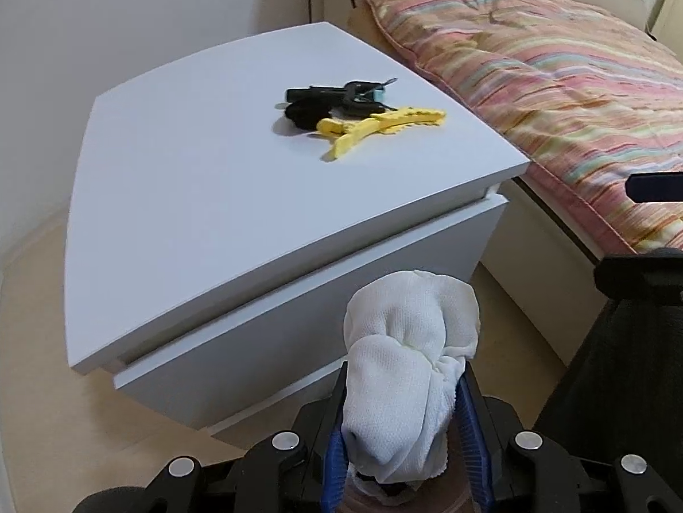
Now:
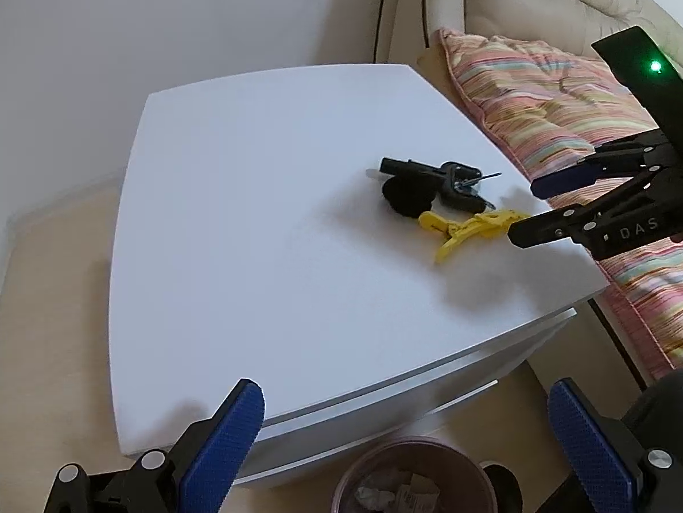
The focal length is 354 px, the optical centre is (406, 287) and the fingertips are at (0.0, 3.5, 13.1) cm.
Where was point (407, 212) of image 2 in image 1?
[310, 126]
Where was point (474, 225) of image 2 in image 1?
[371, 122]
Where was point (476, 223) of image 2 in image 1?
[373, 120]
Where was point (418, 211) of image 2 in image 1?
[316, 121]
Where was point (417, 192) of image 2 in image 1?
[316, 107]
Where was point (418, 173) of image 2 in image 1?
[318, 94]
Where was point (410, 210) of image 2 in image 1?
[310, 123]
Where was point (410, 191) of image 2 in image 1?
[312, 109]
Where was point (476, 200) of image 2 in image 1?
[375, 105]
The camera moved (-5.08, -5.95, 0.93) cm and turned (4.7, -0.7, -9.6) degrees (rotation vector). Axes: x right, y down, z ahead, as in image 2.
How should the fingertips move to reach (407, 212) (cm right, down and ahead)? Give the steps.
In image 1: (310, 126)
Lens distortion: too large to triangulate
Depth by eye ≈ 23.9 cm
Right of the camera ≈ 0.0 cm
Down from the camera ≈ -5.2 cm
From the fingertips = (right, down, depth) - fingertips = (0.0, -5.2, 23.9) - (0.0, 3.5, 13.1) = (0.0, -8.7, 10.8) cm
Between the fingers? no
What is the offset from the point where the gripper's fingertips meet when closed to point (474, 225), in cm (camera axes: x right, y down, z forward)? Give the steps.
In image 1: (371, 122)
Lens distortion: large, but it mostly cancels out here
Corrected for the turn = (371, 122) rotated by (-4.7, 0.7, 9.6) degrees = (401, 153)
Shift in x = 401 - 474 = -73 px
Pixels from centre = 401 - 406 = -5 px
Depth = (focal length * move right - pixels from centre * move ahead) / shift = (354 * (-5.08) - (-5) * 0.93) / (-73) = (-1798.32 - (-4.65)) / (-73) = -1793.67 / (-73) = 24.6 cm
Right of the camera ≈ 4.9 cm
Down from the camera ≈ -4.4 cm
From the fingertips = (right, down, depth) - fingertips = (4.9, -4.4, 24.6) - (0.0, 3.5, 13.1) = (4.9, -7.9, 11.5) cm
Between the fingers? no
